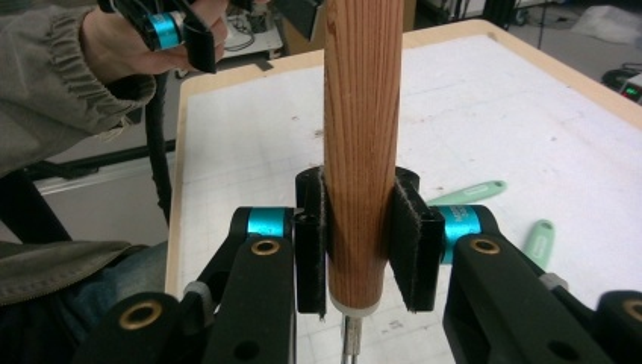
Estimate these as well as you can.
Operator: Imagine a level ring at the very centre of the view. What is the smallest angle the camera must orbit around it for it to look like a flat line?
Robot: 45 deg
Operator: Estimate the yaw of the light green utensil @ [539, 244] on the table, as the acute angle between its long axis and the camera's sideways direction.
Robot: 55 deg
